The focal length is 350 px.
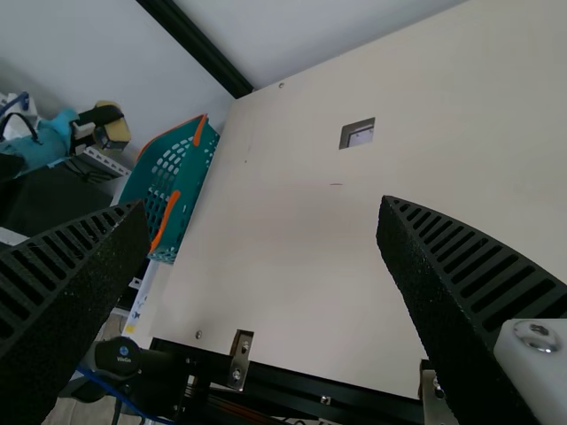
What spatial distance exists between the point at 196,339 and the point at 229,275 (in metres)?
0.12

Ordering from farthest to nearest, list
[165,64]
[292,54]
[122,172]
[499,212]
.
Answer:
[122,172] > [165,64] > [292,54] > [499,212]

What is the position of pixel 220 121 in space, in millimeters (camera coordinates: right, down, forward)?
(-187, -264, 1015)

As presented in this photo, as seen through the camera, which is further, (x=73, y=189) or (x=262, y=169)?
(x=73, y=189)

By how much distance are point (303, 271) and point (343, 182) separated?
15.2 cm

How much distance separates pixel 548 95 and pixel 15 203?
1.32m

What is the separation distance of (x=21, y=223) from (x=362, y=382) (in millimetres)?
1125

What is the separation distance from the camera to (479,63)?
1.617 ft

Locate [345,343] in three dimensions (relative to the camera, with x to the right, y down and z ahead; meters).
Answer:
(0.075, 0.162, 0.427)

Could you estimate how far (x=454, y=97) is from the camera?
493mm

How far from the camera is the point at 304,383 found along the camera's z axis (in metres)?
0.44

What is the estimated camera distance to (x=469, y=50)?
0.51 m

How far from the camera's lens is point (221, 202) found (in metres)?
0.73

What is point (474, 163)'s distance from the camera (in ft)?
1.42

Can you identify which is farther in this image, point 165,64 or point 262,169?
point 165,64

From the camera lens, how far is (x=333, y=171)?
0.57 meters

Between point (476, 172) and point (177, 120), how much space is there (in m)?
0.95

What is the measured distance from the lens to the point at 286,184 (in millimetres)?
631

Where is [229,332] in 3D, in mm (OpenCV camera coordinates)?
(-86, 191, 550)

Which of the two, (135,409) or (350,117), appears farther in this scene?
(350,117)

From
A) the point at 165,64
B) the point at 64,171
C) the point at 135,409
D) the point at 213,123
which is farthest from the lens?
the point at 64,171

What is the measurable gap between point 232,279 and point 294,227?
5.70 inches

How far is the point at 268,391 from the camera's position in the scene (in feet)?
1.52
